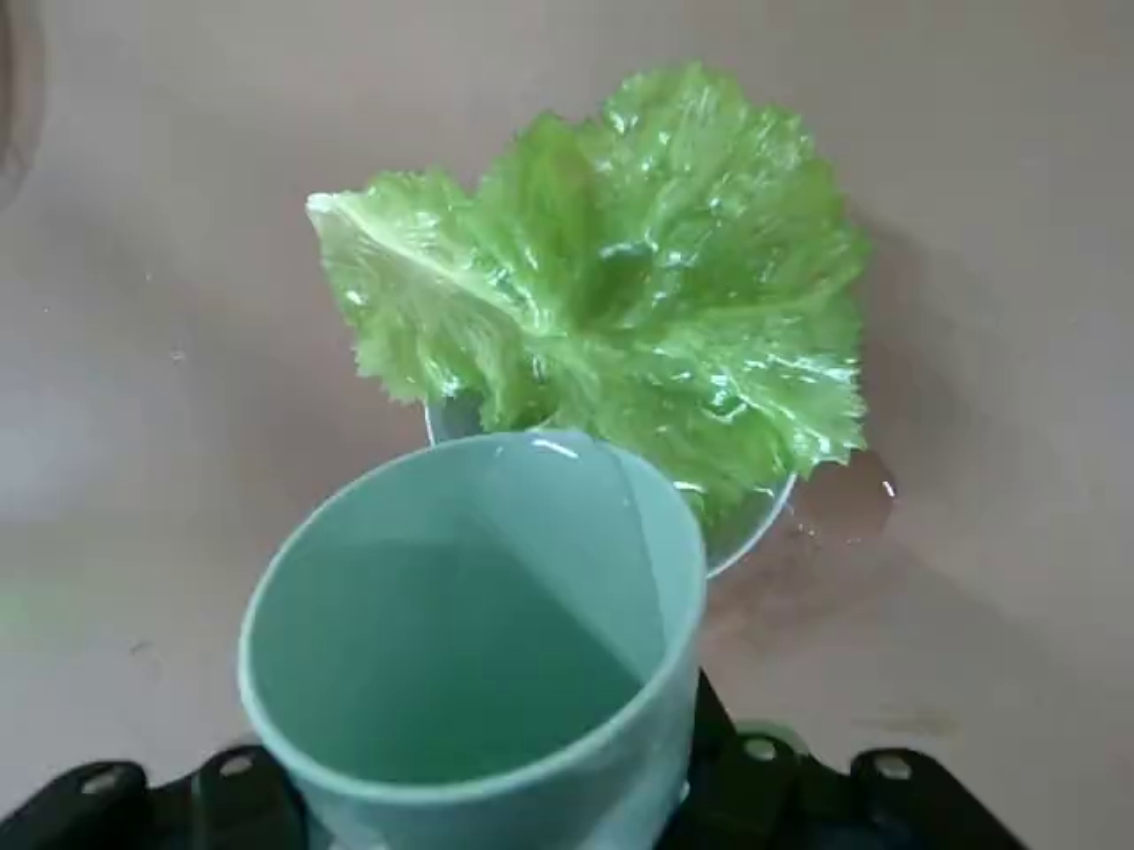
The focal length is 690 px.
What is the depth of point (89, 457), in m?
0.384
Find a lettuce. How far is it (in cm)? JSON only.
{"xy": [635, 284], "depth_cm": 17.8}
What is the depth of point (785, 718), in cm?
23.2
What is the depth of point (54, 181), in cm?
36.7
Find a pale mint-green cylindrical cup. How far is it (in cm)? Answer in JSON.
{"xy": [470, 654], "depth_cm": 15.2}
